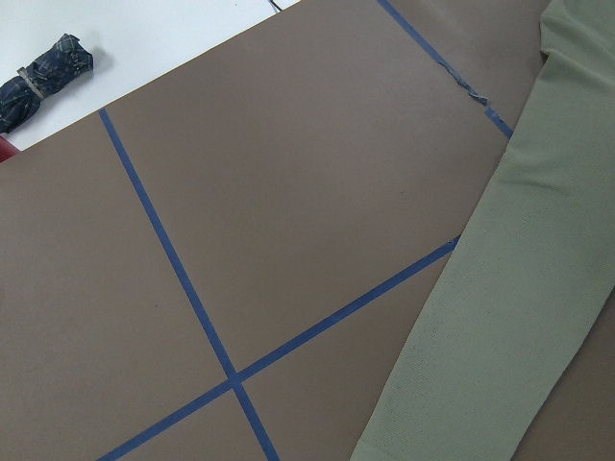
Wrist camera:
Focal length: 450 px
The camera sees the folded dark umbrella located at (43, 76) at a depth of 29 inches.
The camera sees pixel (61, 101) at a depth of 29 inches.
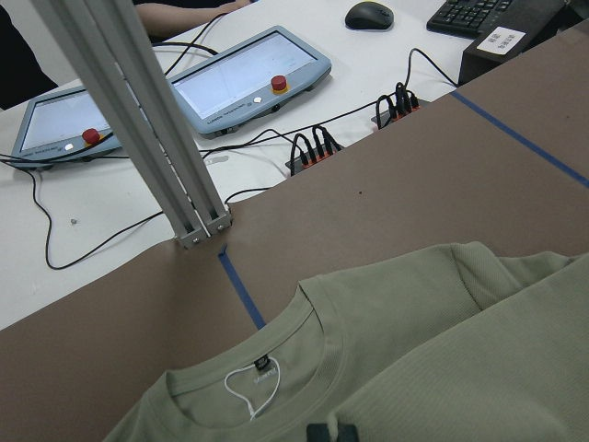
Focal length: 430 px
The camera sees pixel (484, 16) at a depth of 34 inches.
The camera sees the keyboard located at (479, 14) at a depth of 35 inches.
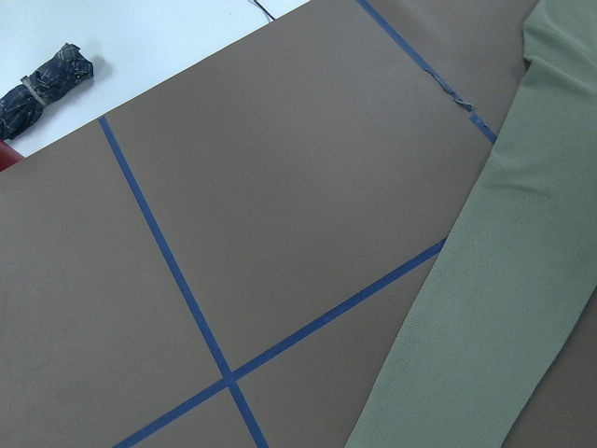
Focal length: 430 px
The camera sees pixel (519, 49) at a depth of 22 inches.
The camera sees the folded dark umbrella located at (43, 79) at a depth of 29 inches.
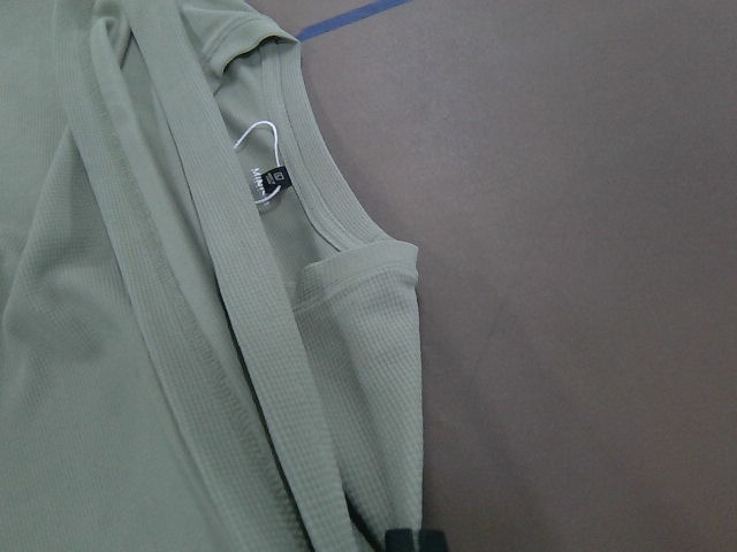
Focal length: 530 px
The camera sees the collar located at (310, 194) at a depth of 11 inches.
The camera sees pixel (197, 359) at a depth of 9 inches.
